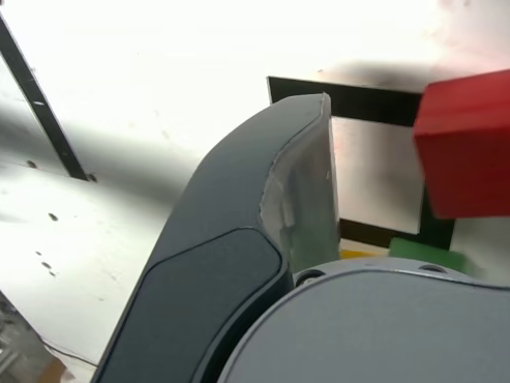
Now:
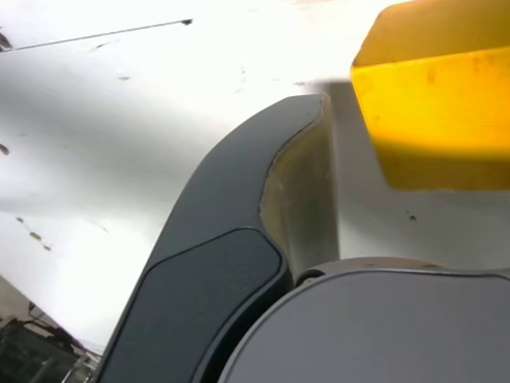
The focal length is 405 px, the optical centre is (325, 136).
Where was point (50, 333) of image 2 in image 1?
out of view
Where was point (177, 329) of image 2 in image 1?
on the gripper
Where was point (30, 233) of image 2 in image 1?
[42, 262]
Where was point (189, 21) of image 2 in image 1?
hidden
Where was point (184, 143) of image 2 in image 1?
hidden
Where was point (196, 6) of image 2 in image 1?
hidden
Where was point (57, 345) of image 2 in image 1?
out of view
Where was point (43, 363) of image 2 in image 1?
out of view
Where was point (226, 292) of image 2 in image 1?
on the gripper
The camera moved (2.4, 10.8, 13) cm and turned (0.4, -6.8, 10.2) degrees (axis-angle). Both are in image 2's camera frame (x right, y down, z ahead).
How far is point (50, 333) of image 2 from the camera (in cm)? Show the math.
Same point in image 1: out of view, so can't triangulate
Depth by eye ~ 226.8 cm
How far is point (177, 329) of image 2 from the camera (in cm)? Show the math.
Same point in image 1: it moves with the camera, so can't triangulate
Depth by eye ~ 6.1 cm
